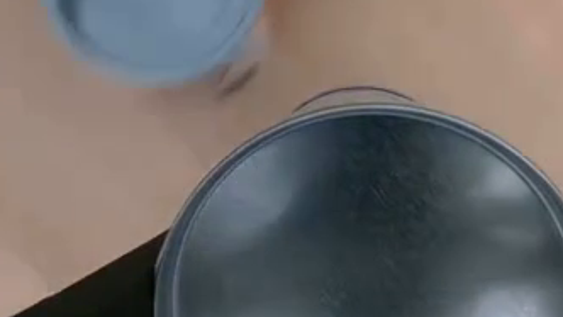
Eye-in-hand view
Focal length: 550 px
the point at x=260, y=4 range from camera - 15.8 cm
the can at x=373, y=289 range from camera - 8.5 cm
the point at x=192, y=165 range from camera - 25.9 cm
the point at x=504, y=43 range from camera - 25.5 cm
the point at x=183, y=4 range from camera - 16.1 cm
